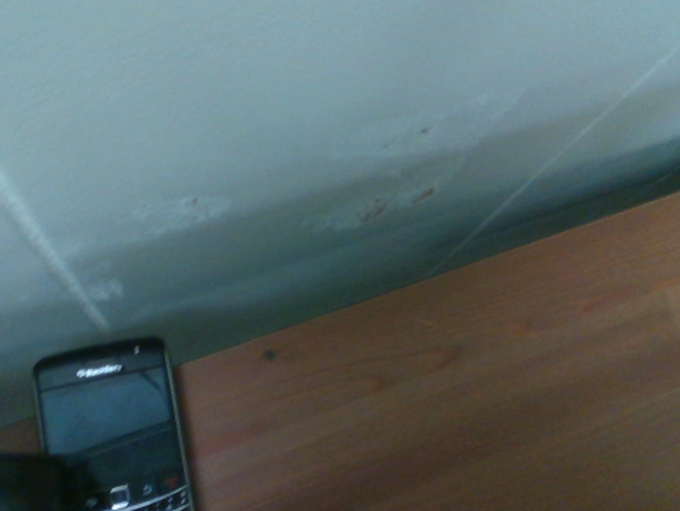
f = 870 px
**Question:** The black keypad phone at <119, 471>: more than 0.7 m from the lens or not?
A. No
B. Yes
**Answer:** A

